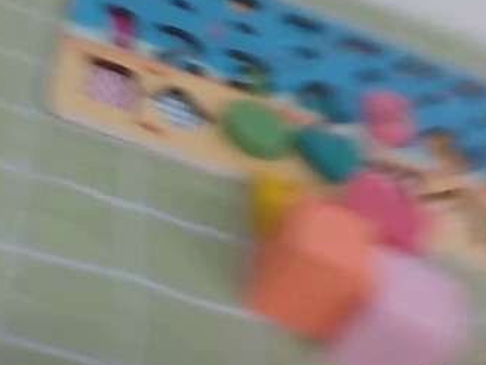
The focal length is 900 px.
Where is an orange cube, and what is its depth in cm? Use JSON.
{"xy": [313, 278], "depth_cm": 31.7}
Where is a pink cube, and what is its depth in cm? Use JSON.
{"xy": [411, 328], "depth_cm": 31.2}
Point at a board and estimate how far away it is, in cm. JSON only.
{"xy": [168, 40], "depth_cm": 44.1}
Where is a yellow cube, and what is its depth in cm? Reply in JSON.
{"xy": [276, 192], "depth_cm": 36.9}
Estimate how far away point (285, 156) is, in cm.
40.6
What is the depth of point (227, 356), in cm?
30.9
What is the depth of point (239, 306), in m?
0.330
